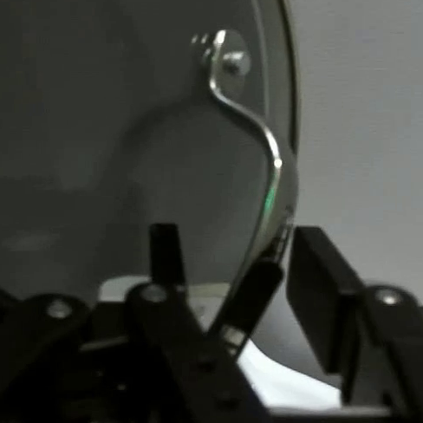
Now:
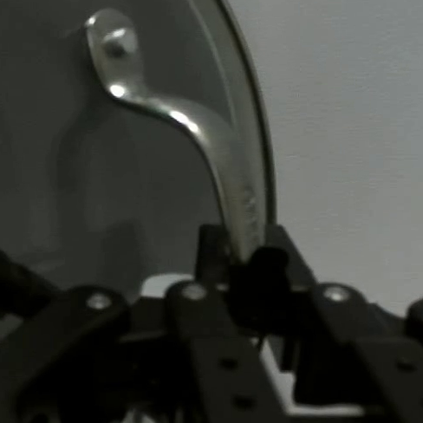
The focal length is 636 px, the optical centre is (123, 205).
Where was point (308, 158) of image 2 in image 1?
[332, 93]
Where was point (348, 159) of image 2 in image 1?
[374, 100]
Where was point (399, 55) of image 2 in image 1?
out of view
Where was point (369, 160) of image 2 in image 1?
[395, 105]
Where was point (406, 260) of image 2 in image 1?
[413, 207]
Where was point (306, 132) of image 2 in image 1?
[335, 66]
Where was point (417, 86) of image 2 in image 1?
out of view
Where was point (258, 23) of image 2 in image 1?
out of view
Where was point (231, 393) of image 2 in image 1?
on the gripper
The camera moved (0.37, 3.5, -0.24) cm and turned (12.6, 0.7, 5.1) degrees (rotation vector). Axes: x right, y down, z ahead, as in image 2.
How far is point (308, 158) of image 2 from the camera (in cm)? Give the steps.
Same point in image 1: (332, 93)
Lens distortion: small
With the camera's turn undone = (332, 93) rotated by (-12.6, -0.7, -5.1) degrees = (316, 217)
Parallax in y = 217 - 158 = 59 px
Pixels from centre = 217 - 205 = 12 px
Depth = (focal length · move down - pixels from centre · move ahead) / parallax = (636 · 3.5 - 12 · (-0.24)) / 59 = (2226 - (-2.88)) / 59 = 2228.88 / 59 = 37.8 cm
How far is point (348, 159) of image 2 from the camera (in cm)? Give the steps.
Same point in image 1: (374, 100)
Lens distortion: small
With the camera's turn undone = (374, 100) rotated by (-12.6, -0.7, -5.1) degrees = (357, 220)
Parallax in y = 220 - 159 = 61 px
Pixels from centre = 220 - 205 = 15 px
Depth = (focal length · move down - pixels from centre · move ahead) / parallax = (636 · 3.5 - 15 · (-0.24)) / 61 = (2226 - (-3.6)) / 61 = 2229.6 / 61 = 36.6 cm
